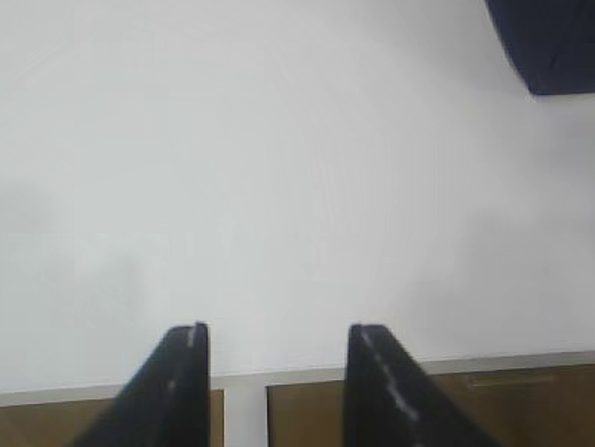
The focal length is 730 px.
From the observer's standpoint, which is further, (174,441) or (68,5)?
(68,5)

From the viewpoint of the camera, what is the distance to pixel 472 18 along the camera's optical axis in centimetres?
45.9

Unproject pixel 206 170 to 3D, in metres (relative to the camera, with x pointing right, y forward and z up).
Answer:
(-0.051, 0.406, 0.030)

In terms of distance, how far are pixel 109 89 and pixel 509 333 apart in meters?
0.268

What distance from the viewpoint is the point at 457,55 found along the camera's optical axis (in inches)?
17.45

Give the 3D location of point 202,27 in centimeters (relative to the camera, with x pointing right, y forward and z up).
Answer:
(-6.2, 46.5, 12.7)

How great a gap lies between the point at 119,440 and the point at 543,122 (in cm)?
37.6

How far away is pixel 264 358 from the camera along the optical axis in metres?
0.349

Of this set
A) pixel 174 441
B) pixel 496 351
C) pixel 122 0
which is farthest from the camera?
pixel 122 0

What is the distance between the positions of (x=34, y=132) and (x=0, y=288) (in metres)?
0.102

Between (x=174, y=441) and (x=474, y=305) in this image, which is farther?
(x=474, y=305)

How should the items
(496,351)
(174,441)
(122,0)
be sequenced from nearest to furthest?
(174,441) → (496,351) → (122,0)

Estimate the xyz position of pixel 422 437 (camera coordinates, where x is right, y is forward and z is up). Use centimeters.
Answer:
(1.4, 8.5, -2.4)

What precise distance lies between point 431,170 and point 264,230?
97 millimetres

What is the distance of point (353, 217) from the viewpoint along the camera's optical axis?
387 millimetres

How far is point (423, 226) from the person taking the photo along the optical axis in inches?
15.07

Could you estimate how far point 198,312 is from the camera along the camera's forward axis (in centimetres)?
36.2

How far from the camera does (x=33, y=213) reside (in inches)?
15.55

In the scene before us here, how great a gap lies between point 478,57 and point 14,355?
12.16 inches

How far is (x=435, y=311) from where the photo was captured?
35.9cm

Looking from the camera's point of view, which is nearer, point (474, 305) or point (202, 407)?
point (202, 407)

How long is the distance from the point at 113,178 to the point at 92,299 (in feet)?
0.241

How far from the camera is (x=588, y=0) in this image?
356mm
